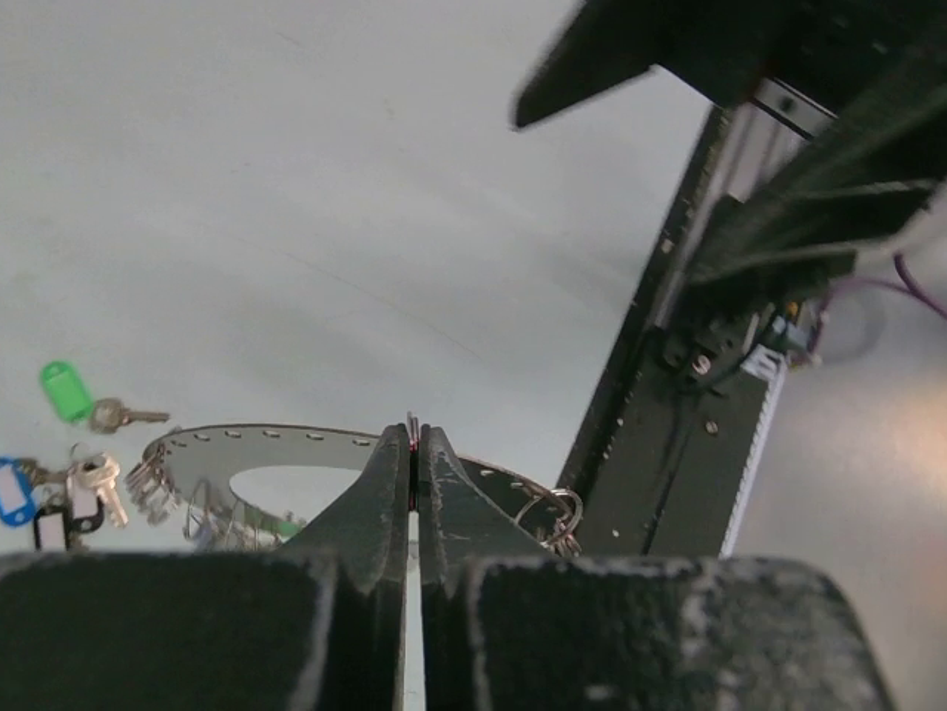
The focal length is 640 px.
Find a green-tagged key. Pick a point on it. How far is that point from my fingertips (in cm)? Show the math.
Where the fingertips would meet: pixel (416, 438), depth ~ 14.9 cm
Green-tagged key: pixel (64, 385), depth ~ 44.8 cm
Forward = object depth - fingertip depth = 44.8 - 14.9 = 29.9 cm
Right of the fingertips ~ -25.3 cm
Down from the fingertips ~ 0.2 cm
Distance = sqrt(forward**2 + right**2 + down**2) = sqrt(29.9**2 + (-25.3)**2 + 0.2**2) = 39.2 cm
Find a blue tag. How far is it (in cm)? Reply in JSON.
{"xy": [6, 485], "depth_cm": 42.0}
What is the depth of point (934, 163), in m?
0.18
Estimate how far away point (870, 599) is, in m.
0.53
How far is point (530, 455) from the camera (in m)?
0.51
